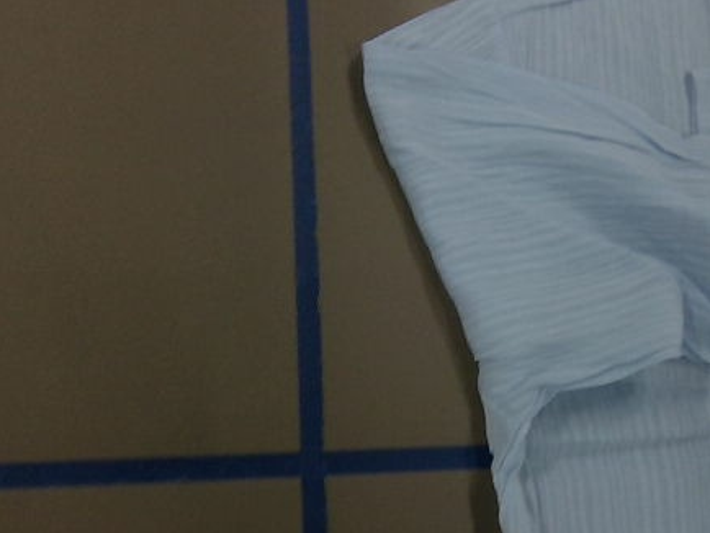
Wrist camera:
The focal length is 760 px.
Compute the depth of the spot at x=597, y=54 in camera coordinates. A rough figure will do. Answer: It's roughly 0.38 metres from the lens.
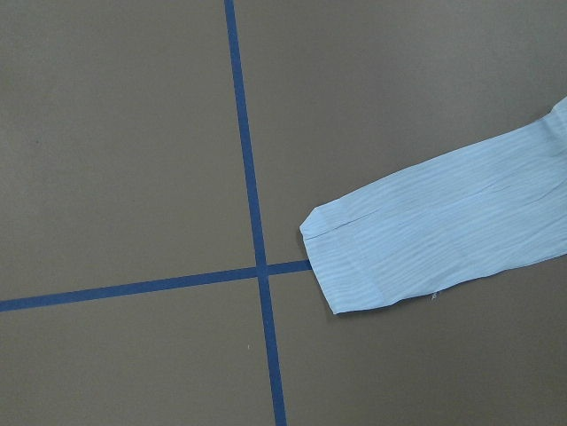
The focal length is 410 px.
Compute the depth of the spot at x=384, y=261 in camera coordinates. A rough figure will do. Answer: It's roughly 0.39 metres from the lens.
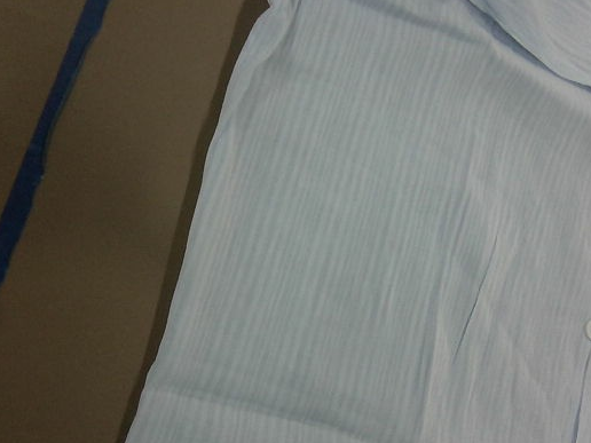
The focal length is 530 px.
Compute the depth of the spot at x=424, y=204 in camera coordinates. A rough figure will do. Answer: It's roughly 0.30 metres from the lens.
